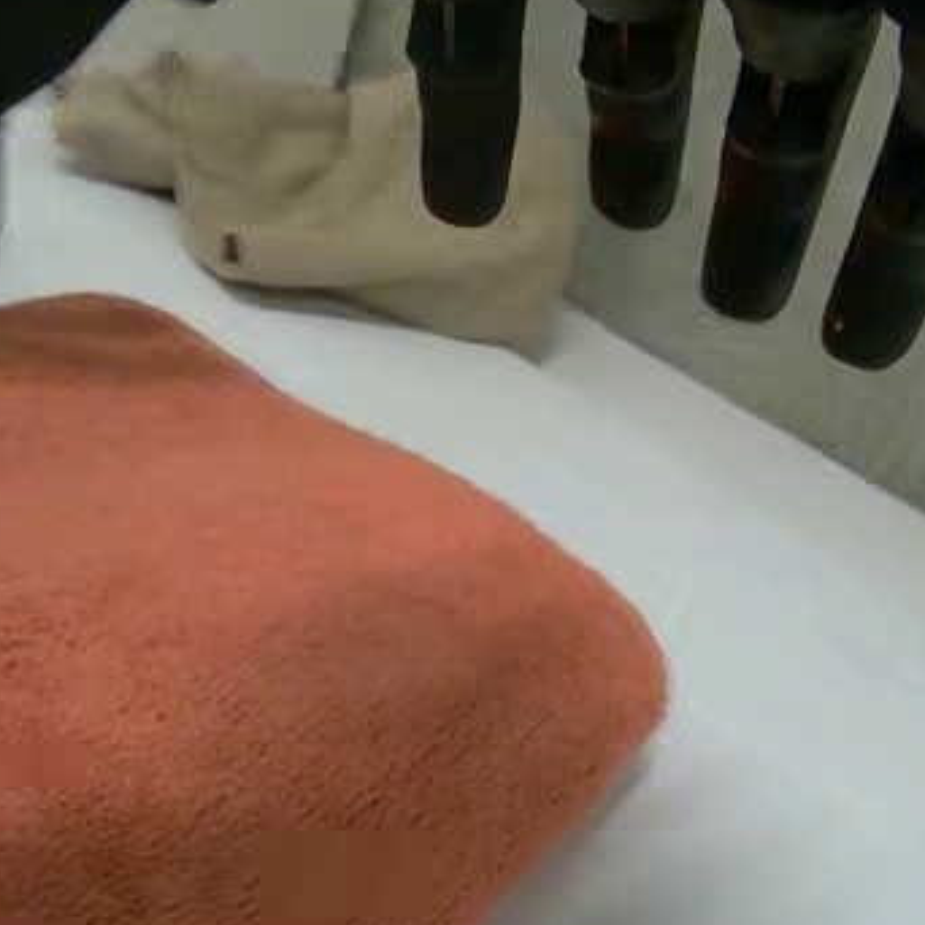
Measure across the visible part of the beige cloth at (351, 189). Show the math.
True size ≈ 29.7 cm
Opposite edges: (55, 130), (572, 233)
Apparent size = √((572 - 55)² + (233 - 130)²) = 527 px
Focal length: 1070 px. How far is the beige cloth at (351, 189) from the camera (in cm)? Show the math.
Distance = focal length × true size / apparent size = 1070 × 29.7 / 527 = 60.3 cm
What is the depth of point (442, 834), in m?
0.196
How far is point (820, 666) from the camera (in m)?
0.386
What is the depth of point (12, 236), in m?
0.488
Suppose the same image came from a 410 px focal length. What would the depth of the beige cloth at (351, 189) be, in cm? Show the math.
Distance = focal length × true size / apparent size = 410 × 29.7 / 527 = 23.1 cm
